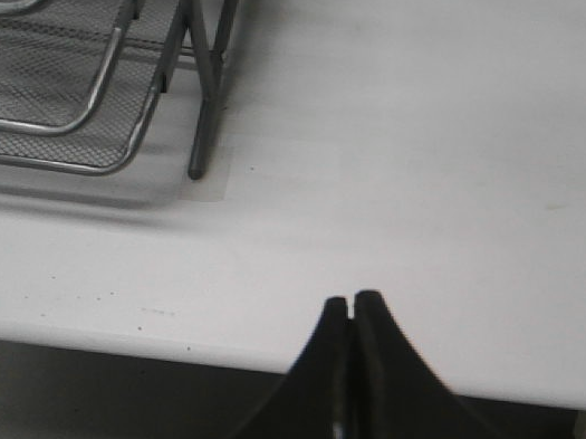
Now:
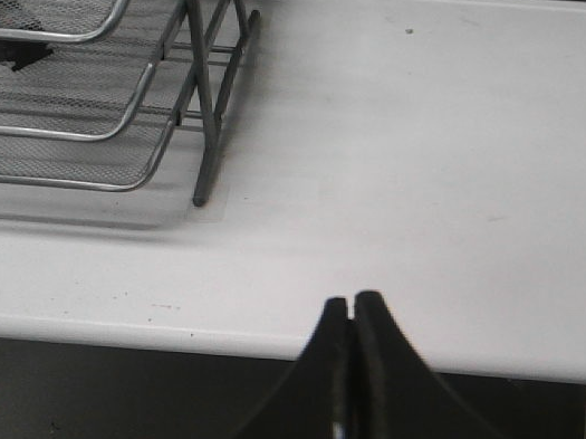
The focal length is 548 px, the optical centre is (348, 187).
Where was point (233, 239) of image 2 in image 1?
[237, 225]
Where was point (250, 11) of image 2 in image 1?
out of view
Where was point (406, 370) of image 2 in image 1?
on the gripper
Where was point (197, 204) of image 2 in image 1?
[193, 177]
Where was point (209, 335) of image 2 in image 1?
[208, 351]
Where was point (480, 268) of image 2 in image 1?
[530, 275]
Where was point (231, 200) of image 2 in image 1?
[235, 170]
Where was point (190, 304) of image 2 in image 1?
[186, 310]
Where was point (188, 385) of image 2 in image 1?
hidden
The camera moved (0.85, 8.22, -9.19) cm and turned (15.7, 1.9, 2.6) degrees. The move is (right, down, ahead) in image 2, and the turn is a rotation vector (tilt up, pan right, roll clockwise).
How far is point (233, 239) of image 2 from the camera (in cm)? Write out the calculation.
Same point in image 1: (237, 225)
Lens distortion: small
Without the rotation = (237, 225) rotated by (-15.7, -1.9, -2.6) degrees = (216, 390)
Disparity in y = 390 - 239 = 151 px
Pixels from centre = 390 - 187 = 203 px
Depth = (focal length * move down - pixels from centre * move ahead) / disparity = (548 * 8.22 - 203 * (-9.19)) / 151 = (4504.56 - (-1865.57)) / 151 = 6370.13 / 151 = 42.2 cm
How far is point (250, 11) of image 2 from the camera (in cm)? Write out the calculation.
Same point in image 1: out of view, so can't triangulate
Estimated depth ≈ 62.4 cm
